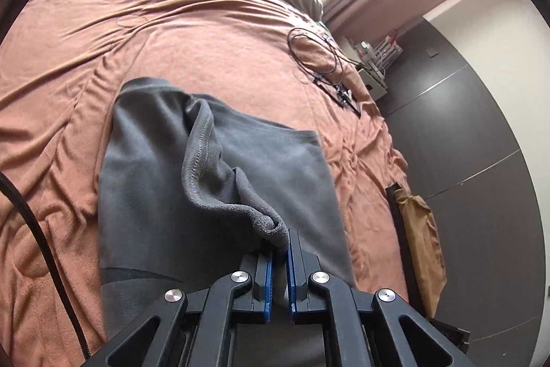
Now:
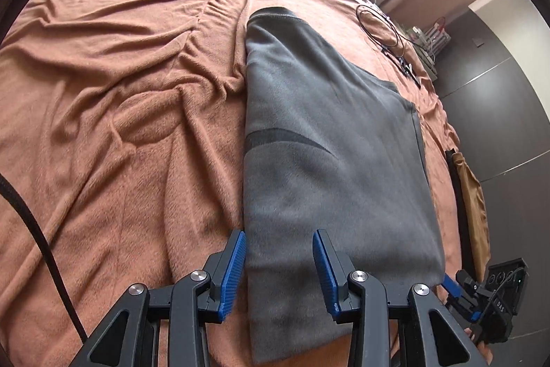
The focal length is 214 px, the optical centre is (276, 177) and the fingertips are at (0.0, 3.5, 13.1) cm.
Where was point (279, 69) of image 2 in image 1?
[124, 177]
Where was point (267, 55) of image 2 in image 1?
[114, 160]
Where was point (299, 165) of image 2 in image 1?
[137, 301]
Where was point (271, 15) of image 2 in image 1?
[132, 90]
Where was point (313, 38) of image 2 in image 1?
[177, 113]
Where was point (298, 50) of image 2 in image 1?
[157, 134]
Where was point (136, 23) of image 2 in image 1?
[19, 124]
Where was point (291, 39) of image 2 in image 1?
[151, 119]
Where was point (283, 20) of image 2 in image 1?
[144, 94]
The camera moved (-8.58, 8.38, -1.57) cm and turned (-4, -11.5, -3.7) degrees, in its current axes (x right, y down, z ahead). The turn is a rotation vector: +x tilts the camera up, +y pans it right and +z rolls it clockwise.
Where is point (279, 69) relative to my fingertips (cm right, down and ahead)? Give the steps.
In image 1: (124, 177)
Lens distortion: too large to triangulate
Estimated depth ~ 17.9 cm
Right of the camera ~ 0.3 cm
Down from the camera ~ -9.9 cm
Offset = (right, down, depth) - fingertips = (0.3, -9.9, 17.9) - (0.0, 3.5, 13.1) = (0.3, -13.4, 4.8) cm
Is that point where the fingertips would close? no
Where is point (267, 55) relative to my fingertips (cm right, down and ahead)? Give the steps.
In image 1: (114, 160)
Lens distortion: too large to triangulate
Estimated depth ~ 17.8 cm
Right of the camera ~ -0.8 cm
Down from the camera ~ -11.5 cm
Offset = (right, down, depth) - fingertips = (-0.8, -11.5, 17.8) - (0.0, 3.5, 13.1) = (-0.8, -15.0, 4.7) cm
Is that point where the fingertips would close? no
